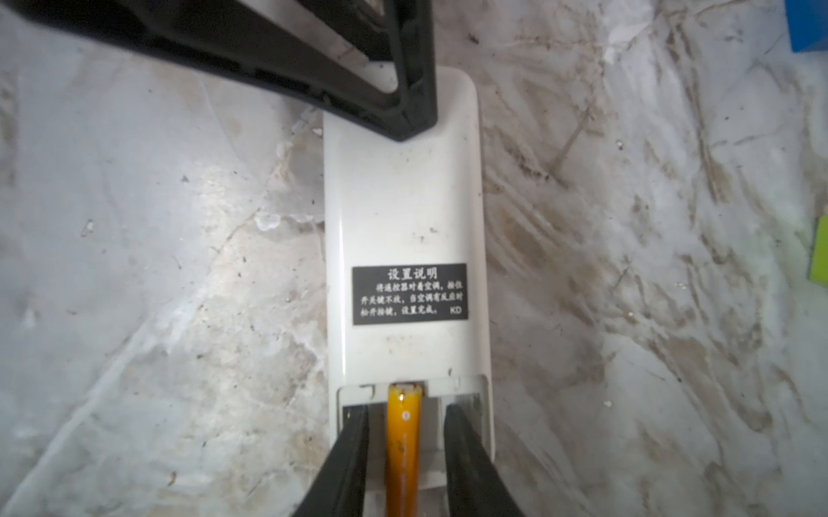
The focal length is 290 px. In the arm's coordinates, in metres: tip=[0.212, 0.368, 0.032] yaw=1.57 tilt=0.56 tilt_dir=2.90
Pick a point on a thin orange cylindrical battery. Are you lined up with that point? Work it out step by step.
Thin orange cylindrical battery: at (403, 393)
Spot straight below the gripper: (403, 422)
Error right in the picture ≈ -0.001 m
Error up in the picture ≈ 0.011 m
Picture right, in the arm's axes = (cos(yaw), sin(yaw)) = (cos(1.57), sin(1.57)) = (0.001, 1.000)
Picture up, in the arm's axes = (-sin(yaw), cos(yaw)) = (-1.000, 0.001)
Move = error right × picture right + error up × picture up = -0.001 × (0.001, 1.000) + 0.011 × (-1.000, 0.001) = (-0.011, -0.001) m
Target = tip + move = (0.212, 0.368) + (-0.011, -0.001) = (0.201, 0.367) m
Distance to move = √((-0.011)² + (-0.001)²) = 0.011 m
Lined up (within 0.02 m)? 0.011 < 0.02, so yes
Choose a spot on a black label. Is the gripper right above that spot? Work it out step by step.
Black label: at (398, 293)
Spot straight below the gripper: (403, 422)
Error right in the picture ≈ -0.003 m
Error up in the picture ≈ 0.039 m
Picture right, in the arm's axes = (cos(yaw), sin(yaw)) = (cos(1.57), sin(1.57)) = (0.001, 1.000)
Picture up, in the arm's axes = (-sin(yaw), cos(yaw)) = (-1.000, 0.001)
Move = error right × picture right + error up × picture up = -0.003 × (0.001, 1.000) + 0.039 × (-1.000, 0.001) = (-0.039, -0.003) m
Target = tip + move = (0.212, 0.368) + (-0.039, -0.003) = (0.173, 0.365) m
Distance to move = √((-0.039)² + (-0.003)²) = 0.039 m
Lined up (within 0.02 m)? 0.039 ≥ 0.02, so no
